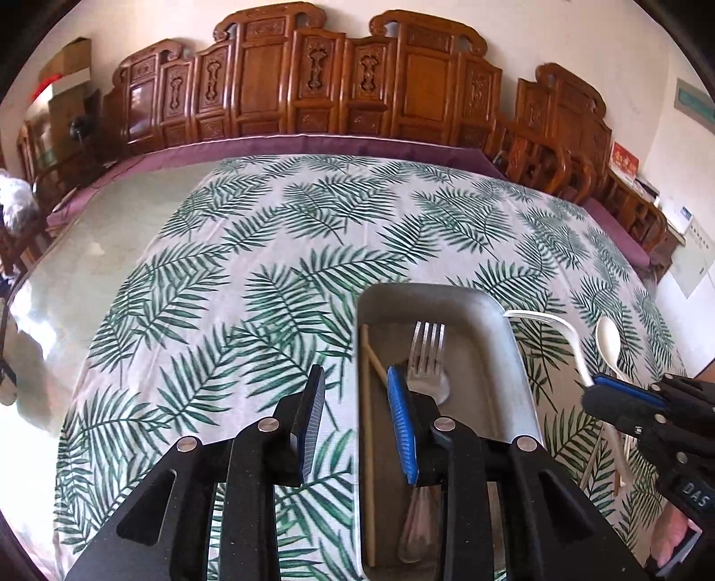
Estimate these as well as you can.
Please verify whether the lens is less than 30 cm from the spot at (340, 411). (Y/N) Y
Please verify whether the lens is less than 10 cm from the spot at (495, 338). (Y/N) N
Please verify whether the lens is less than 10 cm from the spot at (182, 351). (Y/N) N
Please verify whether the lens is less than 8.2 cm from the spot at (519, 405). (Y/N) N
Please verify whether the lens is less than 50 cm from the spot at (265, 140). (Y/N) N
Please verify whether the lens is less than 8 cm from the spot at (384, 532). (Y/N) N
